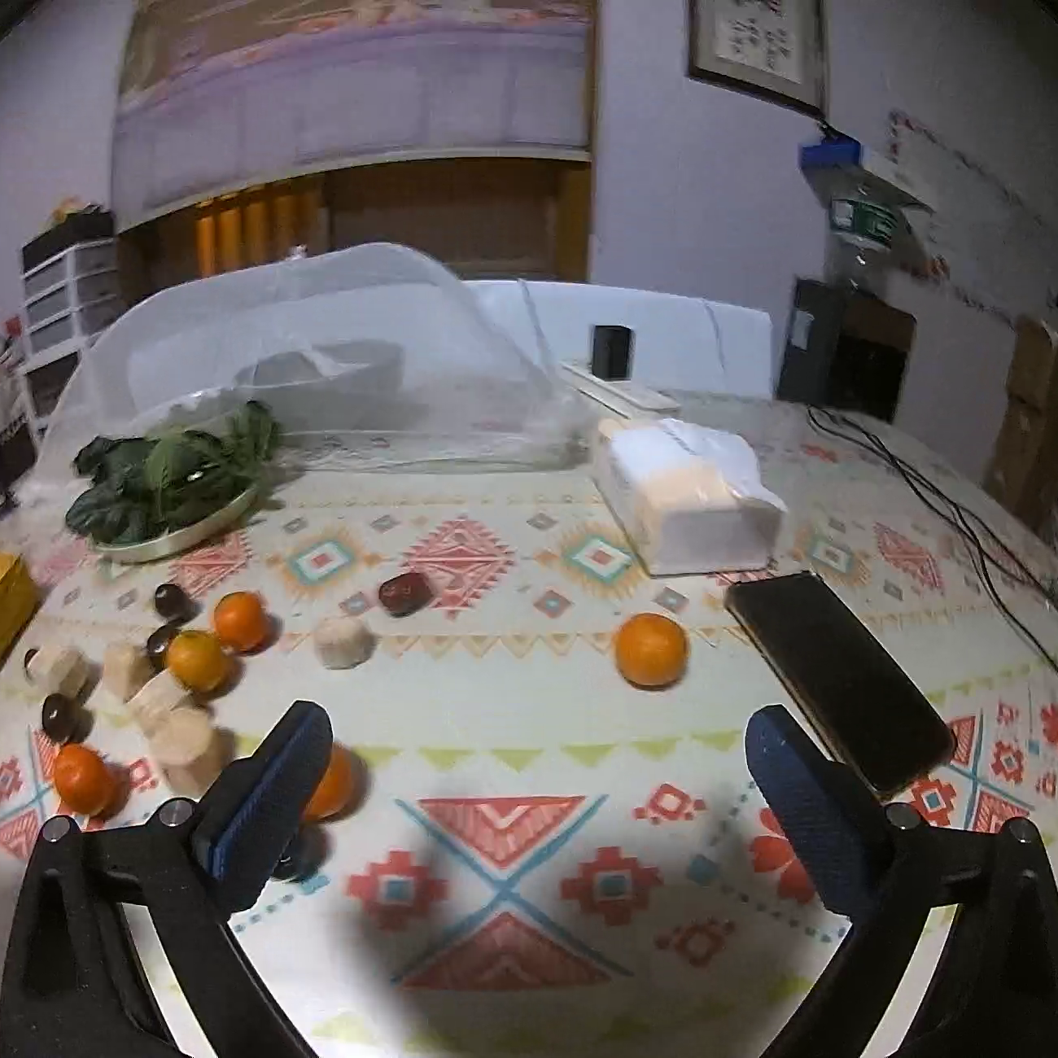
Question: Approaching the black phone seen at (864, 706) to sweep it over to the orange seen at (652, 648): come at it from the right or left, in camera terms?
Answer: Right.

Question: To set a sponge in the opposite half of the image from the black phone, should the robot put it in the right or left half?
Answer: Left.

